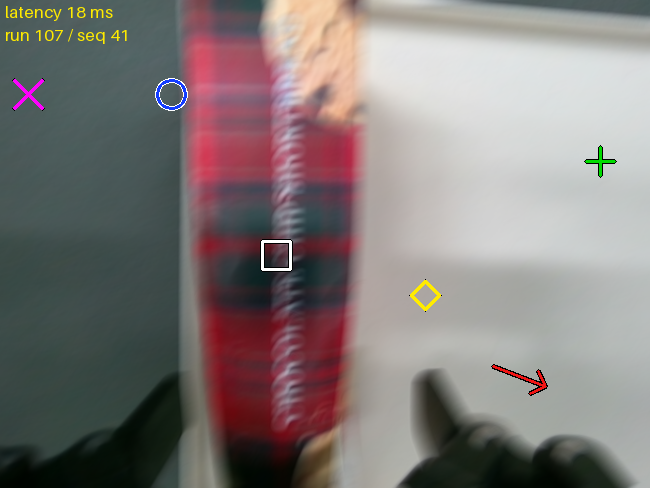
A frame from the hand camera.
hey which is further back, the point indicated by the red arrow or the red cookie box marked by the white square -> The point indicated by the red arrow
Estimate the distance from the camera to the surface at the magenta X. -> 17.2 cm
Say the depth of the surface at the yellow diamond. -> 18.8 cm
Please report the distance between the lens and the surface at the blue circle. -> 17.2 cm
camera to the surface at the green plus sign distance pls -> 17.7 cm
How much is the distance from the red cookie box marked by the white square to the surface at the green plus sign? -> 16.7 cm
